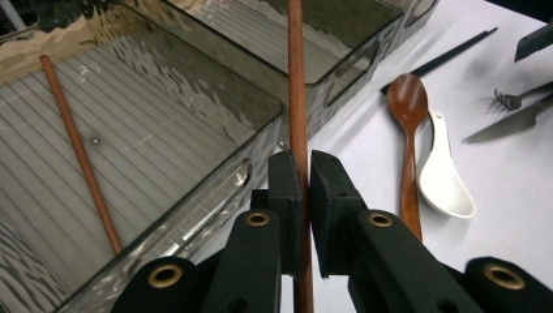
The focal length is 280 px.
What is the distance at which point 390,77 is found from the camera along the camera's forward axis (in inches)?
12.65

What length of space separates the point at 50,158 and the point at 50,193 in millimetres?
32

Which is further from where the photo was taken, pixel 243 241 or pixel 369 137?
pixel 369 137

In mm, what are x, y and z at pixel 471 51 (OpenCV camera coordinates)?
(256, -139, 369)

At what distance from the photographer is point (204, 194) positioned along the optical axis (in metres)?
0.14

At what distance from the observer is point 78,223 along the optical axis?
19.3 cm

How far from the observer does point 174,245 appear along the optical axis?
0.15 meters

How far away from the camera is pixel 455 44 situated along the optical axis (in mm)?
374

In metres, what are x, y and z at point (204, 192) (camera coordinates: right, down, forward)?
(-0.036, 0.017, 0.139)

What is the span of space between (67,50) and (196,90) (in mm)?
166

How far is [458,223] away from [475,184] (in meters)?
0.05

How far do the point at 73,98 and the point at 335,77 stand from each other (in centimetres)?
23.1

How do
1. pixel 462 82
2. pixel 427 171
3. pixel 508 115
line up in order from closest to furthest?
pixel 427 171, pixel 508 115, pixel 462 82

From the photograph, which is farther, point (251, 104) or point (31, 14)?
point (31, 14)

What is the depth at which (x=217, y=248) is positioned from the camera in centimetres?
19.5

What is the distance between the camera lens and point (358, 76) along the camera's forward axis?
0.869 ft

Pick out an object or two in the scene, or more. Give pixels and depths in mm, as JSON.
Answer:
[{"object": "stick", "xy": [298, 91], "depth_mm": 125}, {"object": "matching chopstick", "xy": [80, 149], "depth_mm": 220}]

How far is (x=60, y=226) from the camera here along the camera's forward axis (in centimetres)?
19.1
